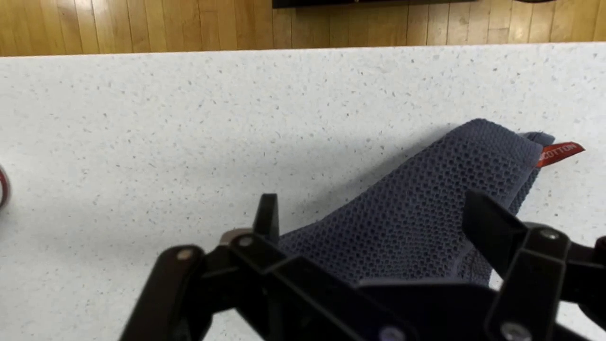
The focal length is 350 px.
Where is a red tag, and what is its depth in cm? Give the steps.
Position in the image: (556, 152)
Opposite edges: (539, 158), (579, 145)
Apparent size = sqrt((579 - 539)^2 + (158 - 145)^2) = 42 px
Real size: about 2.9 cm
Distance from the camera = focal length * real size / apparent size = 350 * 2.9 / 42 = 24.2 cm
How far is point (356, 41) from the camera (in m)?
1.063
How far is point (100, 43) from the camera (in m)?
1.140
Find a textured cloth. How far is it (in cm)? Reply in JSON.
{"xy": [390, 237], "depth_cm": 24.0}
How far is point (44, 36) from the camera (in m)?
1.154
